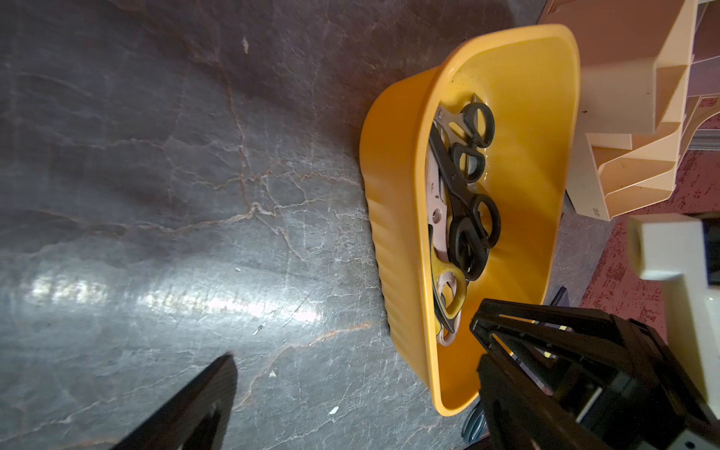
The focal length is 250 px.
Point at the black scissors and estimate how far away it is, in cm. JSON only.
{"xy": [471, 242], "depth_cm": 22.9}
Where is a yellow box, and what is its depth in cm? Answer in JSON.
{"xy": [518, 66], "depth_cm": 17.5}
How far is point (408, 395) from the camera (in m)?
0.281
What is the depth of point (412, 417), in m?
0.300
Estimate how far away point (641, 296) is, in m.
0.606
